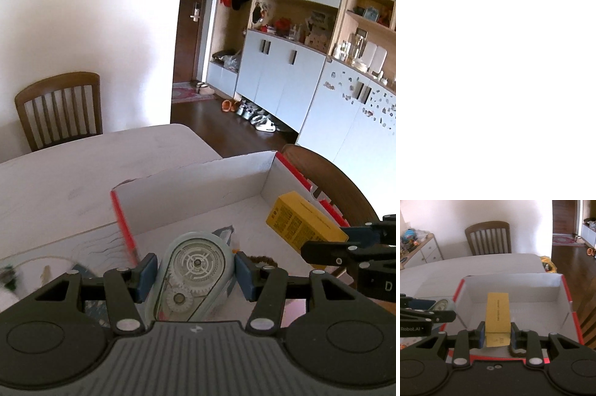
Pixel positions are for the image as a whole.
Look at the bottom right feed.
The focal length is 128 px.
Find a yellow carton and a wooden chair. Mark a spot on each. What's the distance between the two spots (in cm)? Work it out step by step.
Yellow carton: pixel (498, 311), depth: about 14.1 cm
Wooden chair: pixel (489, 238), depth: about 123.9 cm
Gap across the image: about 62.4 cm
Depth gap = 123.9 - 14.1 = 109.8 cm
Straight-line distance = sqrt(gap across the image^2 + depth gap^2) = sqrt(62.4^2 + 109.8^2) = 126.3 cm
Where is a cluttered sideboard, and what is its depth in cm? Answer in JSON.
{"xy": [415, 246], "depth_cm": 104.3}
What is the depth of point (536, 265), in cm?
53.5
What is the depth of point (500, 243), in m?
1.256
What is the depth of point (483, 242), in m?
1.276
